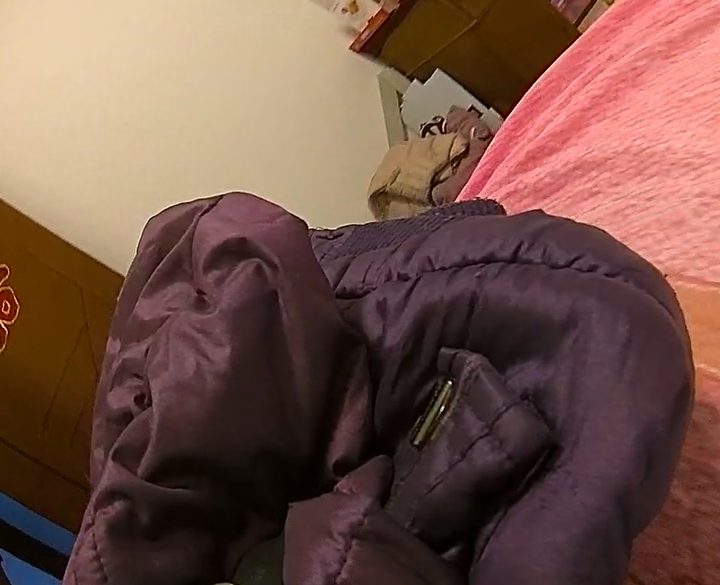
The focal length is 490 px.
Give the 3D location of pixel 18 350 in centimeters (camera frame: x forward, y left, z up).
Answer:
(124.7, 108.3, -12.6)

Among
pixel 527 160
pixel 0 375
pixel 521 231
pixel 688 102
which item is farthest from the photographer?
pixel 0 375

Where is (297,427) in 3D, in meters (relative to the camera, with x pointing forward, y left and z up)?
(0.107, 0.015, -0.030)

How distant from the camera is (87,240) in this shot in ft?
4.919

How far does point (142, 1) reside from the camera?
143.1cm

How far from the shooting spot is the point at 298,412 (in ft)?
0.356

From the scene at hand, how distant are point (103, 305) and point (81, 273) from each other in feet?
0.423

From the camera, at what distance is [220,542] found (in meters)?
0.102

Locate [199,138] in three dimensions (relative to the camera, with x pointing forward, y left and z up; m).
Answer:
(1.556, 0.552, 0.543)

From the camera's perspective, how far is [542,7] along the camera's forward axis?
1227mm

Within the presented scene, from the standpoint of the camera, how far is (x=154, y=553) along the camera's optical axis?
0.097 meters

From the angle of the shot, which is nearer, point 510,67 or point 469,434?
point 469,434

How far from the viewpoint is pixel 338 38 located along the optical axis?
162.0 cm

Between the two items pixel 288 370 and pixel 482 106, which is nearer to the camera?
pixel 288 370

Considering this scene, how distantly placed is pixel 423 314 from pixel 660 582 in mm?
100

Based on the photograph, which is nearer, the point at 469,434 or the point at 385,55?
the point at 469,434

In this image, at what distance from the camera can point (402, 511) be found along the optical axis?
0.278ft

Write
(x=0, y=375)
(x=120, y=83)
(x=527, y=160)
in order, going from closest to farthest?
(x=527, y=160), (x=0, y=375), (x=120, y=83)

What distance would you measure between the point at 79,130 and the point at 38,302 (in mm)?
617

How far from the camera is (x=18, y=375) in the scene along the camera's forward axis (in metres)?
1.245

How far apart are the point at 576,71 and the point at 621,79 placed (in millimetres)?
74

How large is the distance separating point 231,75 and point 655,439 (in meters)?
1.761

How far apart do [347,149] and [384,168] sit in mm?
171
